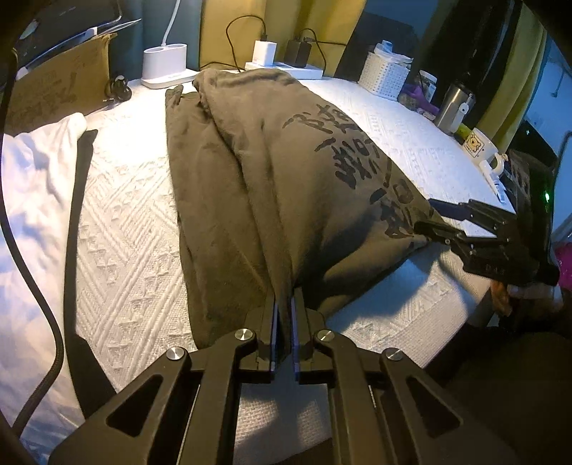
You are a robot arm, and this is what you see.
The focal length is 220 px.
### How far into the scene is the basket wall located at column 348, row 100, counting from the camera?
I can't tell, because I don't see any basket wall.

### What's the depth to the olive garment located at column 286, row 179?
15 centimeters

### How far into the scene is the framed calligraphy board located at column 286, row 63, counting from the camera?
No framed calligraphy board in view, so I can't say.

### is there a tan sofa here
No

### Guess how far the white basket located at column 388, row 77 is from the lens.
41 centimeters

